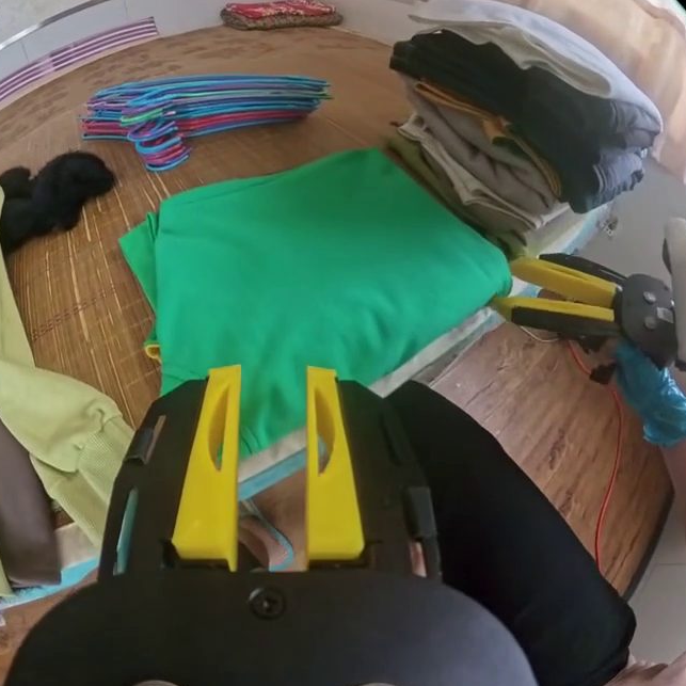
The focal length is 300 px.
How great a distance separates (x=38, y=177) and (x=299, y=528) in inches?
39.98

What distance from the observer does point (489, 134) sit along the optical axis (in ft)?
1.123

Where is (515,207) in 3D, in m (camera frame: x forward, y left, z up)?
(0.407, -0.271, 0.206)

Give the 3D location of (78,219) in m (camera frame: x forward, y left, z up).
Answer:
(0.325, 0.396, 0.207)

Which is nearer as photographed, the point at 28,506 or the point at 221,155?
the point at 28,506

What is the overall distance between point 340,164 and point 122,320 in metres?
0.348

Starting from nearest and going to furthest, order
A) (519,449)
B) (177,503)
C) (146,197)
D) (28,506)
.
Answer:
(177,503) < (28,506) < (146,197) < (519,449)

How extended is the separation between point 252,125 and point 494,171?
1.504 feet

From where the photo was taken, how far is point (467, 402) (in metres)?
1.025

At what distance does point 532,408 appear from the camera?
1078mm

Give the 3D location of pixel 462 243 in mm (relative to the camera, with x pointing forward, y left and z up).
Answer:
(317, -134, 109)

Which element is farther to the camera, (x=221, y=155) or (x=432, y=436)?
(x=221, y=155)

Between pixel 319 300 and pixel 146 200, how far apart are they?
0.332 meters

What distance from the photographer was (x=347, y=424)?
0.093 m

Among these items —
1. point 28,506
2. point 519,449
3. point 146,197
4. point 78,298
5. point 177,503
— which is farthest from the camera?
point 519,449

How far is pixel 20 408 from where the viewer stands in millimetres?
170

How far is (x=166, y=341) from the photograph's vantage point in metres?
0.244

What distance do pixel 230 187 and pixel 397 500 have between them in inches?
15.30

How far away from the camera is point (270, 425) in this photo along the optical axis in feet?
0.786

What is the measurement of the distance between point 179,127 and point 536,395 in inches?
55.48

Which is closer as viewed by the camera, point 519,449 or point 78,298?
point 78,298

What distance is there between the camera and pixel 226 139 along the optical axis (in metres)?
0.470

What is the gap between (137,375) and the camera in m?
0.249
